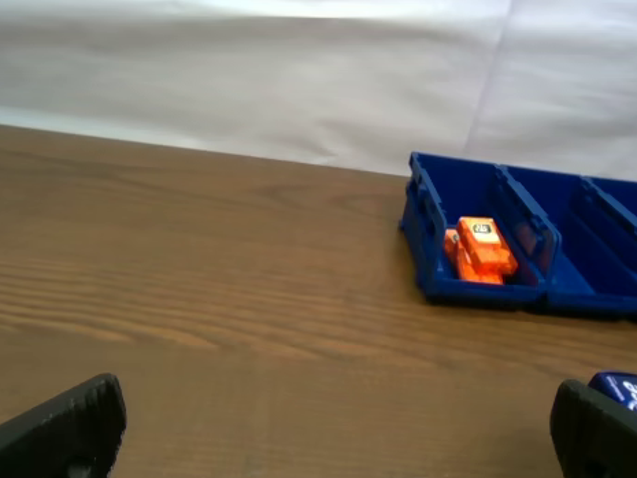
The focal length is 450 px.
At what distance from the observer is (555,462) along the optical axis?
0.273 m

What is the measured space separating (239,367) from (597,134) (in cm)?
55.9

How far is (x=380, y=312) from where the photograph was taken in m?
0.374

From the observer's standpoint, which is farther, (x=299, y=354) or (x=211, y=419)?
(x=299, y=354)

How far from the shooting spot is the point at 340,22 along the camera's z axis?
20.47 inches

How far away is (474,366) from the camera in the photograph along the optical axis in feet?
1.096

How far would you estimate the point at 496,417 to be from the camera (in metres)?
0.297

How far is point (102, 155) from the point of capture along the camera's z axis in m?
0.562

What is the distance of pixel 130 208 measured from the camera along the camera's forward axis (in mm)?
463

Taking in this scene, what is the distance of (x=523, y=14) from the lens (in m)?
0.508

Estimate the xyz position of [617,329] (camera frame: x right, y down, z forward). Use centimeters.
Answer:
(27.1, 8.2, 39.2)

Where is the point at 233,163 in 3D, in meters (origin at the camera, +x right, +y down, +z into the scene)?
(-0.111, -0.099, 0.588)

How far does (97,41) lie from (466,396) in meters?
0.566

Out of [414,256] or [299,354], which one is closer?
[299,354]

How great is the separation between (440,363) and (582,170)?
0.438 m

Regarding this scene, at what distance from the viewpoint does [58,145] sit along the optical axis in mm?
568

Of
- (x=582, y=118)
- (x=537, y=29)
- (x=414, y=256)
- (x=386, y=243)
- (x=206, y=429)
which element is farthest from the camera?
(x=582, y=118)

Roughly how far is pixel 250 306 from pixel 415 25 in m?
0.382

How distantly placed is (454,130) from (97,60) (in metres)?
0.463

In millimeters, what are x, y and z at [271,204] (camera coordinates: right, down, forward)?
(-53, -39, 510)

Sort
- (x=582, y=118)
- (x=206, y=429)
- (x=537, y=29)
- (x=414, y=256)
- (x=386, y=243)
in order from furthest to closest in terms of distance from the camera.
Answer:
(x=582, y=118)
(x=537, y=29)
(x=386, y=243)
(x=414, y=256)
(x=206, y=429)

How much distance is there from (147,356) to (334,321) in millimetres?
142

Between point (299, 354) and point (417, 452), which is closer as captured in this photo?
point (417, 452)
